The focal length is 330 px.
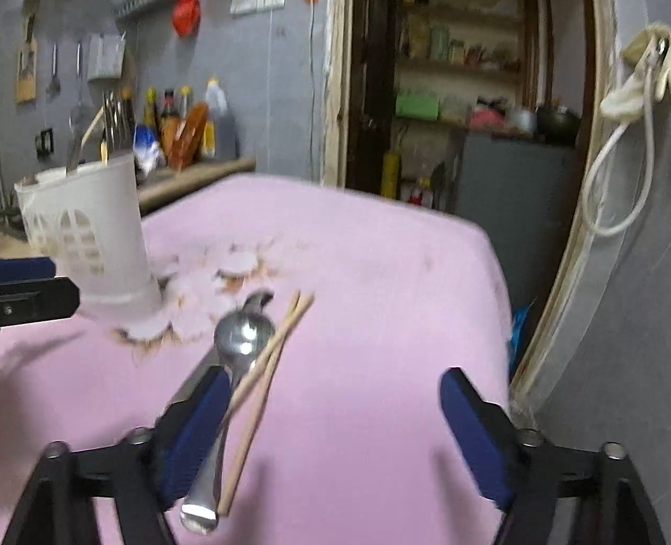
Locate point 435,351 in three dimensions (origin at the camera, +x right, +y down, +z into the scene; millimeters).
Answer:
(70, 55, 218)

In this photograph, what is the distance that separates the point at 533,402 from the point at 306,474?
112.4 cm

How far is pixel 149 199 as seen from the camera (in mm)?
568

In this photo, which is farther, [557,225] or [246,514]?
[557,225]

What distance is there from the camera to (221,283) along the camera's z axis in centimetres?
29.1

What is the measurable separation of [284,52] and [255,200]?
533 millimetres

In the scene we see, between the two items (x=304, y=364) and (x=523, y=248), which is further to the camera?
(x=523, y=248)

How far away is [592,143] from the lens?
594 millimetres

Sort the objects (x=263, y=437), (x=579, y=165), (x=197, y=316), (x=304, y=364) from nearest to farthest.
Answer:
(x=263, y=437) → (x=304, y=364) → (x=197, y=316) → (x=579, y=165)

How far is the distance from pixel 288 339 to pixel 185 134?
790 millimetres

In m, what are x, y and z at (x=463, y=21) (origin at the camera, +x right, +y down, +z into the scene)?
(0.798, -1.565, 1.461)

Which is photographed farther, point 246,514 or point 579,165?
point 579,165

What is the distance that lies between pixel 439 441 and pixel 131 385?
0.194 metres

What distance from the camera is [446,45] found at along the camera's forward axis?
5.089ft

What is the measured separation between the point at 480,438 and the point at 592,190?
850mm

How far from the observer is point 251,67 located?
2.518 feet

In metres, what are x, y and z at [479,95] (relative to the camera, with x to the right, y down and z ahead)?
(0.887, -1.099, 1.664)

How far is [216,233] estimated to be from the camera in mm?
391

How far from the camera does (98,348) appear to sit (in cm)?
19.8

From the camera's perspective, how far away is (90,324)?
220 mm

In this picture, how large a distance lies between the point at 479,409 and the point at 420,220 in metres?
0.398

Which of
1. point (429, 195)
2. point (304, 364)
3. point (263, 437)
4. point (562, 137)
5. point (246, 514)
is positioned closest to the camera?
point (246, 514)

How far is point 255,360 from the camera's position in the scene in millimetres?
203
